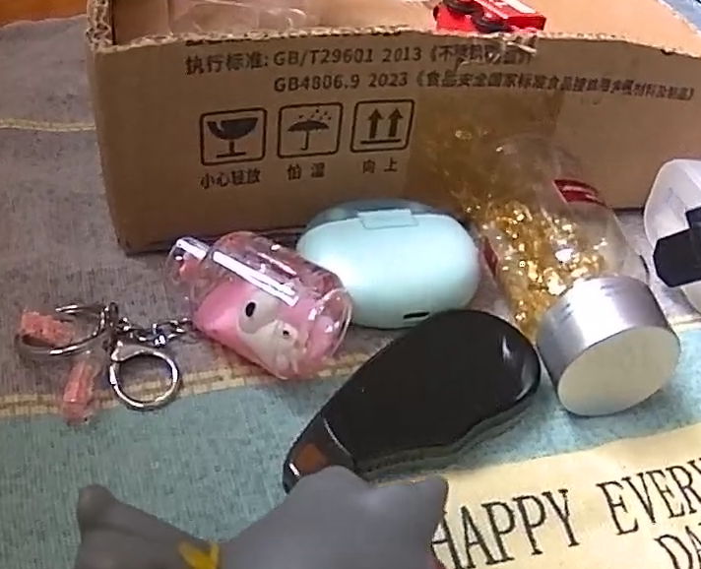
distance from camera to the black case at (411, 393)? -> Approximately 19.7 cm.
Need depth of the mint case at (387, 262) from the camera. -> Looks like 22.3 cm.
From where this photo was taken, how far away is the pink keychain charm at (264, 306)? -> Somewhere near 19.7 cm.
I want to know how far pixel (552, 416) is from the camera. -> It's roughly 21.1 cm from the lens.
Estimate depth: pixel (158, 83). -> Somewhere near 20.0 cm.
